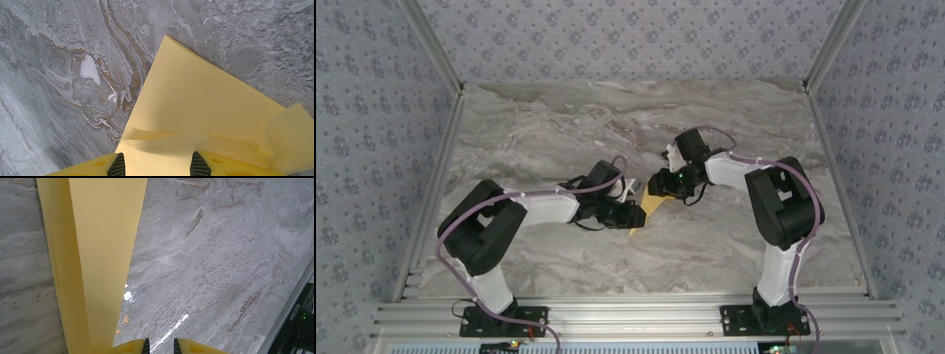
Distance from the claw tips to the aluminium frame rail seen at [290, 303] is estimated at 32.3 centimetres.
